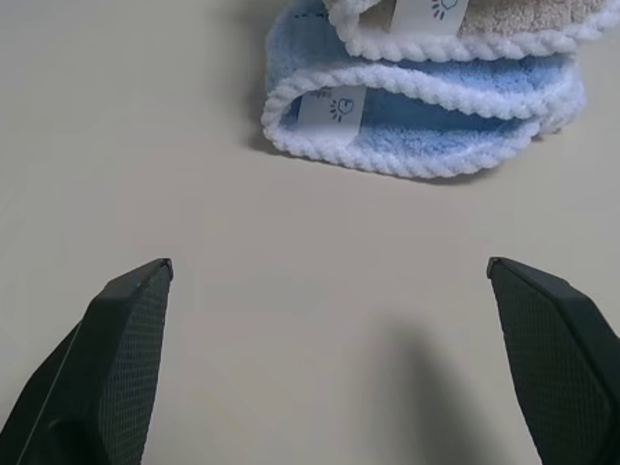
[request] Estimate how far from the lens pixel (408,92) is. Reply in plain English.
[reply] The distance between the lens and pixel (408,92) is 19.5 cm.
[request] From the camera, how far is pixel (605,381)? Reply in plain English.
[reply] Pixel (605,381) sits 8.4 cm from the camera.
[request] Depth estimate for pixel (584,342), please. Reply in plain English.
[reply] The distance from the camera to pixel (584,342) is 9.2 cm.
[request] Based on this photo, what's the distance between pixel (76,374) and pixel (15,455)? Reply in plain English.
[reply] In the real scene, pixel (76,374) and pixel (15,455) are separated by 1.5 cm, point to point.
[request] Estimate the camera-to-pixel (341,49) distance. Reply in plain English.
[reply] The z-distance from the camera to pixel (341,49) is 19.9 cm.
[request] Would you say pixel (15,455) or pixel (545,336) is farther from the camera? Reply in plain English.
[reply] In this photo, of pixel (15,455) and pixel (545,336), the more distant one is pixel (545,336).
